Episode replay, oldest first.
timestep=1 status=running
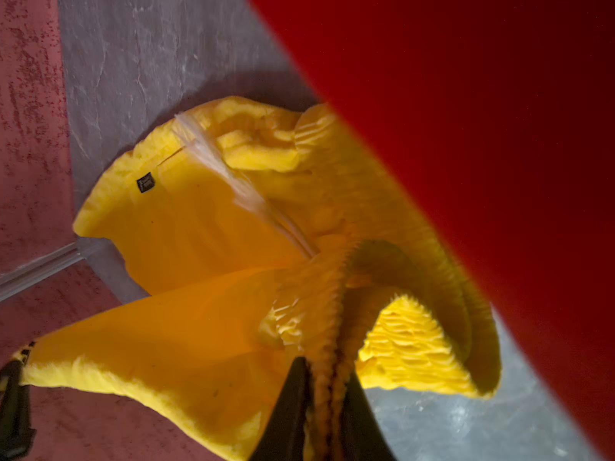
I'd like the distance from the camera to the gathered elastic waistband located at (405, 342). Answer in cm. 14.6
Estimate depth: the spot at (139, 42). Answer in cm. 21.2
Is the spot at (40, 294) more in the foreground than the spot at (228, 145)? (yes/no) No
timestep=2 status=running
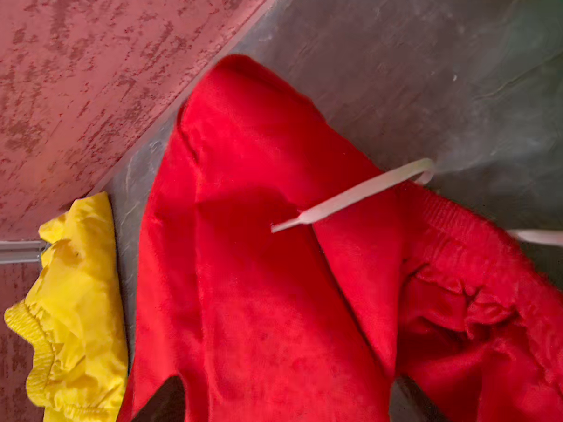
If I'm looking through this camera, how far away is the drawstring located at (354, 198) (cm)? 13.6
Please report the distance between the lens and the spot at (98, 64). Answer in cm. 32.1
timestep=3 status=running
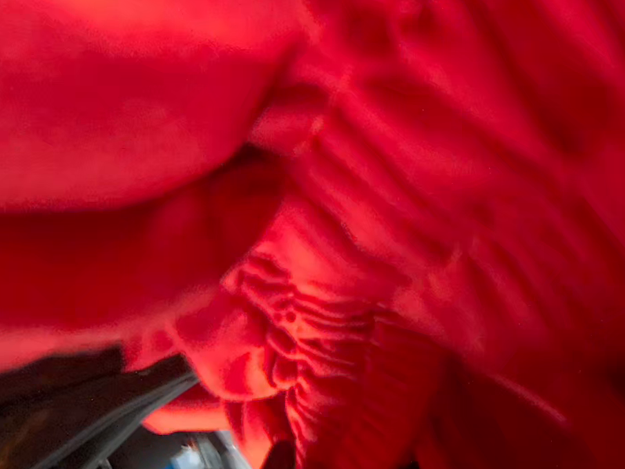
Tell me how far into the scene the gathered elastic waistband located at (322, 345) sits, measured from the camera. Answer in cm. 8.5
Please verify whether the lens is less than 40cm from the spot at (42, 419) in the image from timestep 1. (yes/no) No
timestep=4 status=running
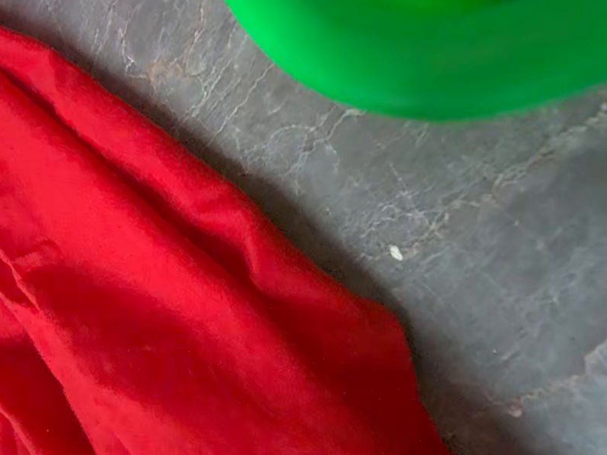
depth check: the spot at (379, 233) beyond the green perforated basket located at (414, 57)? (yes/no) Yes
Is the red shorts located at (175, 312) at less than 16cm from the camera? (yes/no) No
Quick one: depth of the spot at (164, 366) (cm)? 21.2
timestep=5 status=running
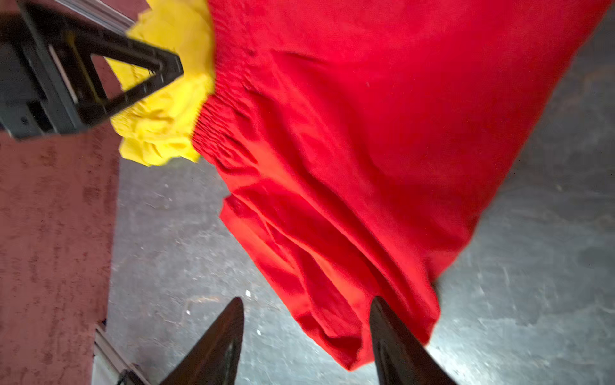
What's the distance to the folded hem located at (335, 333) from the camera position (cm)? 18.0
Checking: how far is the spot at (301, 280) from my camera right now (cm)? 19.5
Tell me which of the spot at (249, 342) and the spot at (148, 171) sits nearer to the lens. spot at (249, 342)
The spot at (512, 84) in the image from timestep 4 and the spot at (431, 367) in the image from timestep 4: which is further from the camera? spot at (431, 367) in the image from timestep 4
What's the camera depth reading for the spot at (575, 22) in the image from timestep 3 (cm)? 4.7
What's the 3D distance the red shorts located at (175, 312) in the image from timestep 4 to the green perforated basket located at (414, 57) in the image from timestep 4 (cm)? 16.2
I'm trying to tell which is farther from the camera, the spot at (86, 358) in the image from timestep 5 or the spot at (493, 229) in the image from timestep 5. spot at (86, 358) in the image from timestep 5
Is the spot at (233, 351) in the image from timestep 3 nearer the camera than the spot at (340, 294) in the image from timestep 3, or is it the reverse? spot at (340, 294) in the image from timestep 3
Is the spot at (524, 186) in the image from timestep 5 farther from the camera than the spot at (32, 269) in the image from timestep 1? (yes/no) No
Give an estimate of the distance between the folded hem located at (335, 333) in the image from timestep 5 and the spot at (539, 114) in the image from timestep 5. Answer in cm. 20.8
